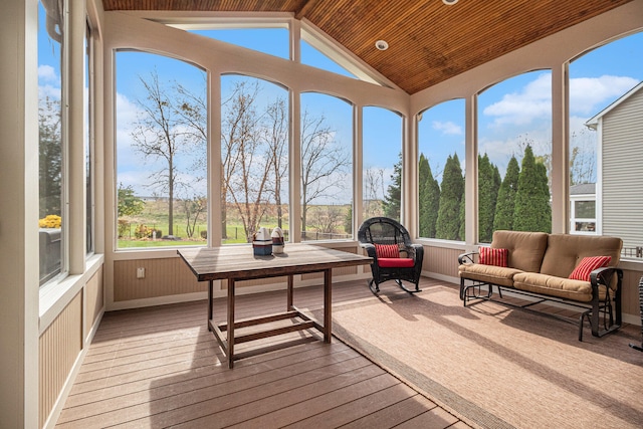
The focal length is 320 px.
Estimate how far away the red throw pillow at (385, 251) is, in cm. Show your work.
Opposite edges: (375, 251), (399, 251)
Actual size ≈ 37.6 cm
Size in the image = 399 - 375 = 24 px
Depth = focal length · actual size / size in the image = 320 · 37.6 / 24 = 501.3 cm
